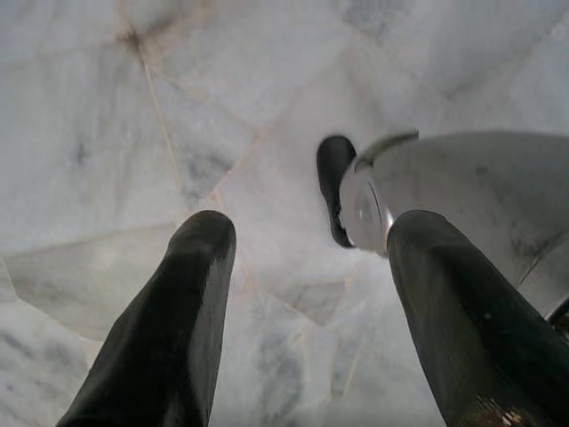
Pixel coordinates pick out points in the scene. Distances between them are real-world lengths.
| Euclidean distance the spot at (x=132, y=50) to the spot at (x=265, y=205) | 32.8 cm. |
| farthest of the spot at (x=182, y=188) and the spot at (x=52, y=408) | The spot at (x=52, y=408). |
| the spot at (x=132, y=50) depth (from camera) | 56.2 cm. |
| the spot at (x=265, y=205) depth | 60.8 cm. |
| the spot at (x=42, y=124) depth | 59.0 cm. |
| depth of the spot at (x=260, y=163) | 59.3 cm. |
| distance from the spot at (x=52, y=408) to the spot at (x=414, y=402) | 71.9 cm. |
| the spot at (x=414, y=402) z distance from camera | 69.2 cm. |
